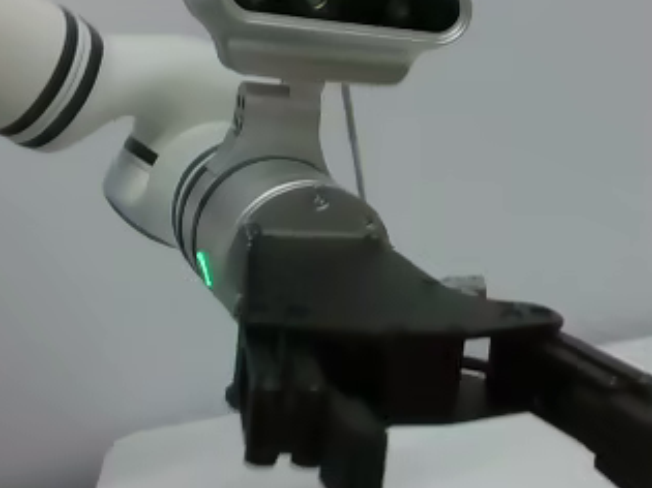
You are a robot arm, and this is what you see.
Operator: i need the depth for point [119, 61]
[a] 109.6 cm [b] 54.6 cm
Robot: b
Operator: depth from camera for point [495, 104]
[a] 82.7 cm [b] 299.5 cm [c] 157.4 cm [d] 570.0 cm
Robot: a
Operator: How far is point [112, 342] away from point [119, 61]?
[a] 30.4 cm [b] 47.3 cm
Robot: a
Operator: camera to point [139, 25] distance pls
[a] 17.4 cm [b] 172.5 cm [c] 80.3 cm [d] 37.4 cm
Robot: c
Operator: Where along the depth axis is point [344, 178], counting from the camera?
[a] 24.4 cm [b] 83.0 cm [c] 55.2 cm [d] 36.7 cm
Robot: b
Operator: How far is point [617, 315] from point [193, 367]?
[a] 29.0 cm [b] 44.8 cm [c] 18.7 cm [d] 69.3 cm
Robot: a
Operator: Point [617, 315] — depth?
[a] 85.4 cm [b] 362.3 cm [c] 175.9 cm
Robot: a
Operator: Please compute the straight-line distance between point [344, 178] and point [139, 25].
[a] 16.4 cm [b] 26.7 cm
Robot: a
